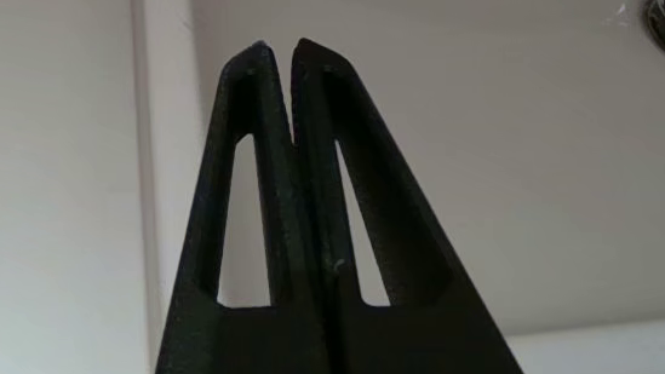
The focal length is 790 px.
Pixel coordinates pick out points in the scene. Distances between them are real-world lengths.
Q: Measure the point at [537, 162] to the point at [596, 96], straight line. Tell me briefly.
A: Looks like 5.9 centimeters.
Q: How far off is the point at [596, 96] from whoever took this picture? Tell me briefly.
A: 42.1 centimeters.
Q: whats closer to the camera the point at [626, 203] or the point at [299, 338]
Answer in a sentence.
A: I'd say the point at [299, 338].
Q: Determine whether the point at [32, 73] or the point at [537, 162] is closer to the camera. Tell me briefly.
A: the point at [32, 73]
